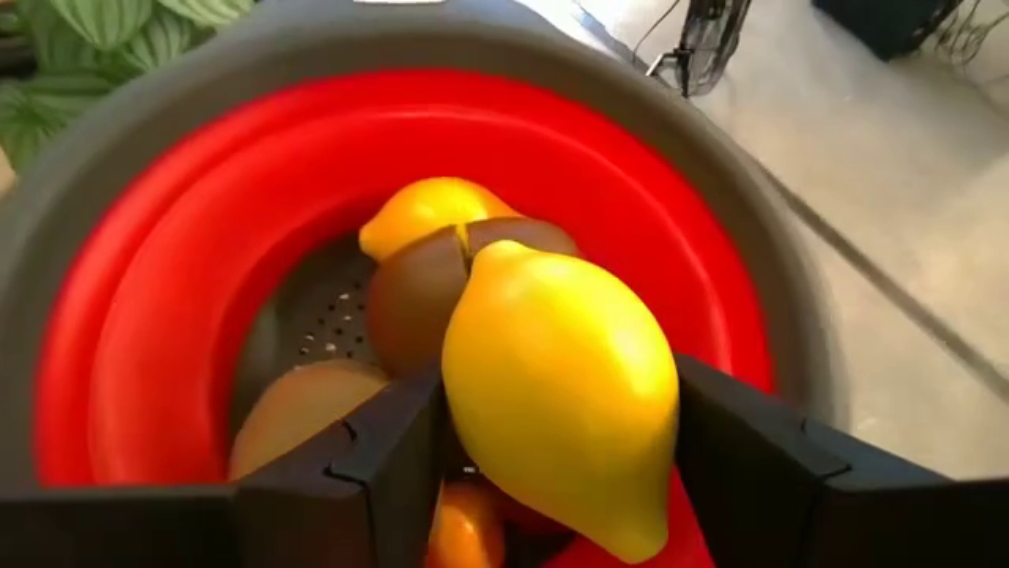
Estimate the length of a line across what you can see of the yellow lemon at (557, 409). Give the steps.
True span ≈ 4.7 cm
Opposite edges: (548, 515), (571, 257)
Apparent span = sqrt((571 - 548)^2 + (515 - 257)^2) = 259 px
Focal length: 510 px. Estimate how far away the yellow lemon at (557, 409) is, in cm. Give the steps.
Distance from the camera = focal length * true span / apparent span = 510 * 4.7 / 259 = 9.3 cm
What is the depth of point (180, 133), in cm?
14.2
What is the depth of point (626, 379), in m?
0.08
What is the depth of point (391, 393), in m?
0.08
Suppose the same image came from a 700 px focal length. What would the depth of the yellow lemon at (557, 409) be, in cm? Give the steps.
Distance from the camera = focal length * true span / apparent span = 700 * 4.7 / 259 = 12.7 cm
